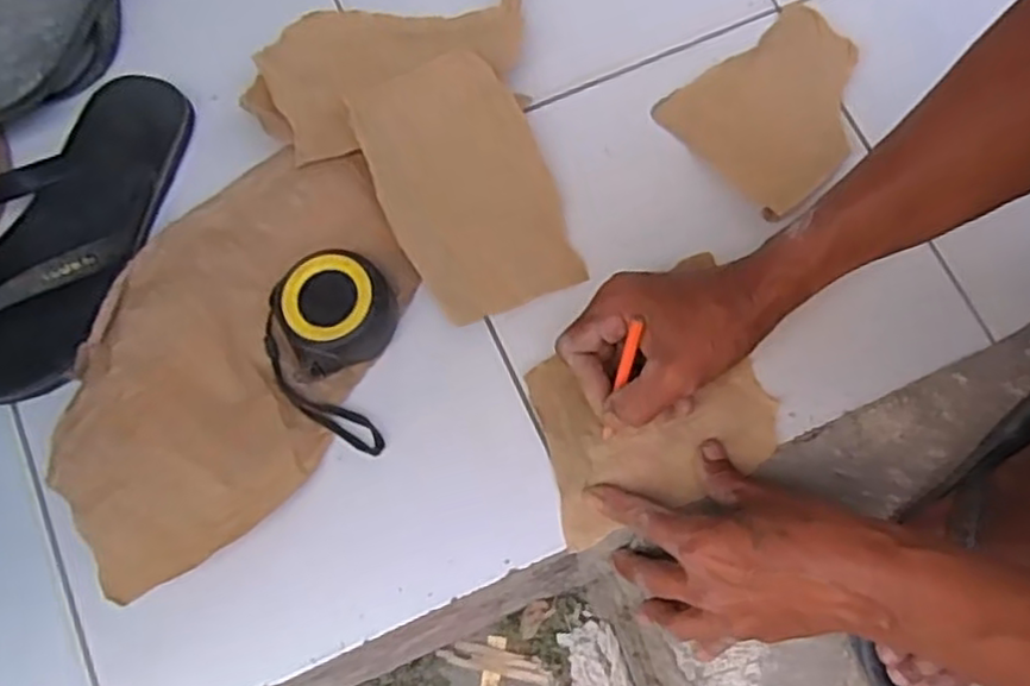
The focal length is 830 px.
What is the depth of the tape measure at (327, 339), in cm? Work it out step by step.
Edges: (351, 251), (330, 432)
Actual span ≈ 11.6 cm
Span in the image = √((351 - 330)² + (432 - 251)²) = 182 px
Distance from the camera = focal length · actual span / span in the image = 830 · 11.6 / 182 = 52.9 cm
